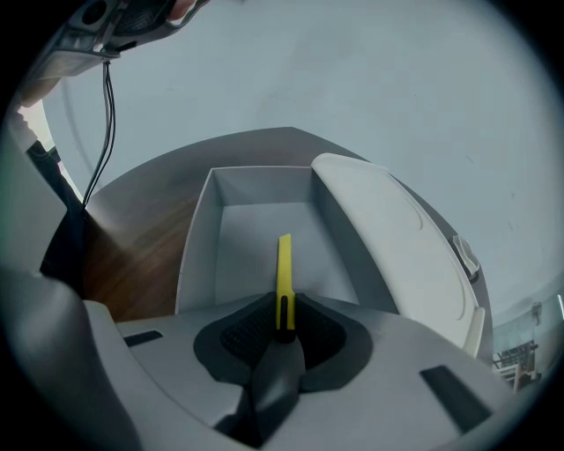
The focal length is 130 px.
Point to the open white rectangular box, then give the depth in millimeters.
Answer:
[198,255], 90 millimeters

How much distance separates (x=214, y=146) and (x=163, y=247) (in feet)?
1.016

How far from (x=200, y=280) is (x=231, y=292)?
0.035 meters

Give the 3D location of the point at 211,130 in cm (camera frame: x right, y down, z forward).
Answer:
(-39.1, -50.8, 57.6)

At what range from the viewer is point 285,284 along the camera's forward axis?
11.3cm

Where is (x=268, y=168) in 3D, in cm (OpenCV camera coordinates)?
(-1.8, -6.4, 14.4)

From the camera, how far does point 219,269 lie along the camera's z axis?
123 millimetres

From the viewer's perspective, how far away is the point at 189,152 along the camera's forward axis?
277 mm

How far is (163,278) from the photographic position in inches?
4.17

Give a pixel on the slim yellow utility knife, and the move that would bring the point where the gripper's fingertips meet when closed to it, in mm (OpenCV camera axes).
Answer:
(284, 280), offset (7, -3, 8)

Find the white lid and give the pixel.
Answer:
(388,238)

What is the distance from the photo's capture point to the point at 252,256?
137 mm

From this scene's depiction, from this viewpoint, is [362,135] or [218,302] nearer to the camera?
[218,302]

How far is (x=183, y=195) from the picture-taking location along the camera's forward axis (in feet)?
0.603

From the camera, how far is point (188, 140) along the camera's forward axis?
20.39 inches

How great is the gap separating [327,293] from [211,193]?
0.512ft

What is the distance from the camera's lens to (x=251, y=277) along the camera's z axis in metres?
0.123

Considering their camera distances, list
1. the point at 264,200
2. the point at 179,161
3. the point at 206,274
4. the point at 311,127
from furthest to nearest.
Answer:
the point at 311,127 → the point at 179,161 → the point at 264,200 → the point at 206,274

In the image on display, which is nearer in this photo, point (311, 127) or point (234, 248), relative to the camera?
point (234, 248)

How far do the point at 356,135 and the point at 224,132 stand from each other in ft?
2.256
